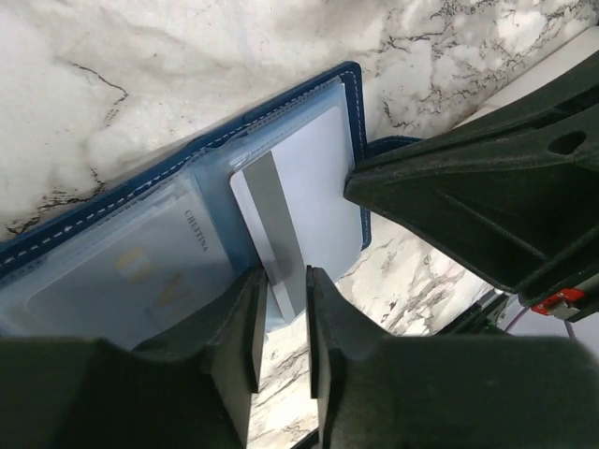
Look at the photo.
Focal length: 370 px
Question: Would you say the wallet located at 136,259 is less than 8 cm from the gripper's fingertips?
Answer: yes

